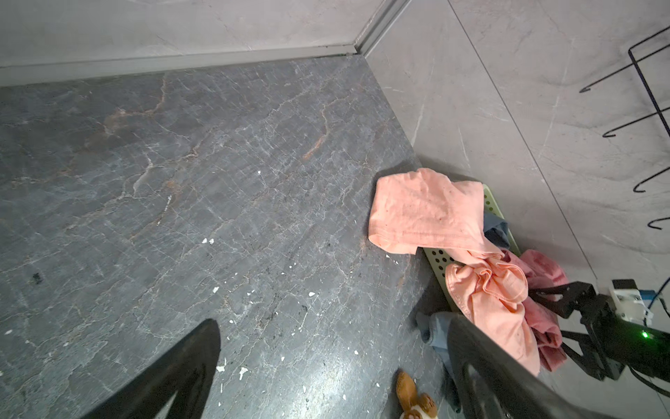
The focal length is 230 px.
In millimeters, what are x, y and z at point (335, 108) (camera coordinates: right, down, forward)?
(2, -165, 458)

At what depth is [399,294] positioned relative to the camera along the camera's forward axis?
0.41 m

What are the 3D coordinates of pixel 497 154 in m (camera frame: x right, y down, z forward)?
(0.349, -0.090, 0.503)

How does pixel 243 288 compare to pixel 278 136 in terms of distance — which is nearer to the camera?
pixel 243 288

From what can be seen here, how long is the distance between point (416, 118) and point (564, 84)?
0.27m

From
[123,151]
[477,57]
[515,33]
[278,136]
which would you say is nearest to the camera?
[123,151]

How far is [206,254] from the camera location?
27.3 centimetres

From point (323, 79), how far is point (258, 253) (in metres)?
0.34

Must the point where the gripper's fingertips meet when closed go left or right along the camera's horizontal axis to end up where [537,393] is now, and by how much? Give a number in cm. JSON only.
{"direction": "right", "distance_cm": 5.0}

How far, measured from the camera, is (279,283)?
0.31 meters

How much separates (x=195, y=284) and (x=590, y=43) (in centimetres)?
63.6

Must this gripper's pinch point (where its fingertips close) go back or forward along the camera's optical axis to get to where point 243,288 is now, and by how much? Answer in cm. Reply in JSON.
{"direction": "forward", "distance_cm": 19.0}

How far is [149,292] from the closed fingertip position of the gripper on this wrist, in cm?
23.8

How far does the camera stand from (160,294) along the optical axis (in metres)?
0.24

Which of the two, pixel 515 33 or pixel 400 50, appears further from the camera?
pixel 400 50

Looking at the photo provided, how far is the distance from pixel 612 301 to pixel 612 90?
30.1 centimetres

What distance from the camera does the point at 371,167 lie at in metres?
0.47

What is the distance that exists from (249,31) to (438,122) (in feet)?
1.42

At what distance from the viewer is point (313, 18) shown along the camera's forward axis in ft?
1.39

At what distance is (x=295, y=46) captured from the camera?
0.46m

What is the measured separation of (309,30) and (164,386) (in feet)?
1.70

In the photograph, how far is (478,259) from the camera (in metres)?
0.38

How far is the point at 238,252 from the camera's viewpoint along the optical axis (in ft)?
0.96

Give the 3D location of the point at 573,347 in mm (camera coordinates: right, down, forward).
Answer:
(423, 246, 415)

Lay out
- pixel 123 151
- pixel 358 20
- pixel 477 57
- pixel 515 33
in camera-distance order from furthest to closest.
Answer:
pixel 358 20 > pixel 477 57 > pixel 515 33 > pixel 123 151

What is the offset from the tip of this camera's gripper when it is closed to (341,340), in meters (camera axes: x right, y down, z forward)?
(0.011, 0.137, 0.239)

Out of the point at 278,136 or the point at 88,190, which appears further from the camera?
the point at 278,136
